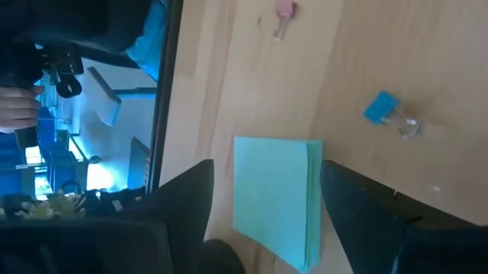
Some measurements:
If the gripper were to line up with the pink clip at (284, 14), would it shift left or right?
right
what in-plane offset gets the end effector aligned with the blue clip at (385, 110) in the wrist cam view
right 61 mm / up 24 mm
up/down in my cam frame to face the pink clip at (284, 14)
up
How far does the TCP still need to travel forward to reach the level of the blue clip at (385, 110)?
~24 mm
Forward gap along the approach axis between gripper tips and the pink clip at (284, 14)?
~94 mm
